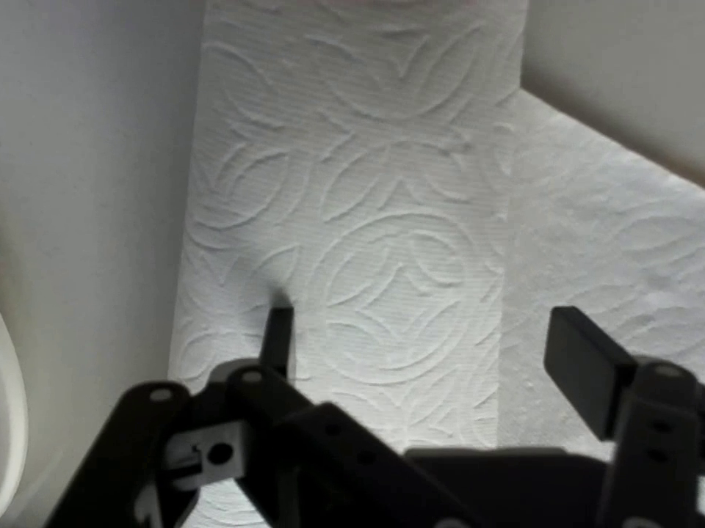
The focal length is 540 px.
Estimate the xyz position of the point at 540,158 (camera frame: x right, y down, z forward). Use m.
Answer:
(0.060, -0.034, 0.175)

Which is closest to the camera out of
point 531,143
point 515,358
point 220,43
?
point 220,43

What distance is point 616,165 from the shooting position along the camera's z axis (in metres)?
0.17

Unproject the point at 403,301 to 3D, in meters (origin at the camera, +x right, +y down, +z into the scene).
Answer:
(0.016, 0.012, 0.172)

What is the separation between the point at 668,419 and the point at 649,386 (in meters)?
0.02

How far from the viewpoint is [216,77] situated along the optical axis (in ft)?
0.50

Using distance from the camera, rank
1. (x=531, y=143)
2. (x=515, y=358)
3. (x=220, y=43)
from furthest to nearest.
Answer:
(x=515, y=358)
(x=531, y=143)
(x=220, y=43)

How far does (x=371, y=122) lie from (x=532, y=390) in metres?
0.12

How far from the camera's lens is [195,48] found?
17.5cm

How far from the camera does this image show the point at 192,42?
17.4cm

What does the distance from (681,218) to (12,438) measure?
0.857 feet

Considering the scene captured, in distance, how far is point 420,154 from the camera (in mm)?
159

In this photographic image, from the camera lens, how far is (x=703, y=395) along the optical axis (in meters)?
0.12

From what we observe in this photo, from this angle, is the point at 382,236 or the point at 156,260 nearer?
the point at 382,236

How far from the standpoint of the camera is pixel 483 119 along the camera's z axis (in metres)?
0.16

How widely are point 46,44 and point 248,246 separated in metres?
0.10

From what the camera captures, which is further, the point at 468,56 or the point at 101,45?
the point at 101,45

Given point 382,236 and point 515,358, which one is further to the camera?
point 515,358

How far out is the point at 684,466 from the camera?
86 millimetres

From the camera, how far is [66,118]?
0.611 feet

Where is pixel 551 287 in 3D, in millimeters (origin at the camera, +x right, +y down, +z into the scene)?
(67, 8, 188)

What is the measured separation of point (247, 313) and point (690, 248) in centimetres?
14.4

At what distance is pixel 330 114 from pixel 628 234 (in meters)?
0.10
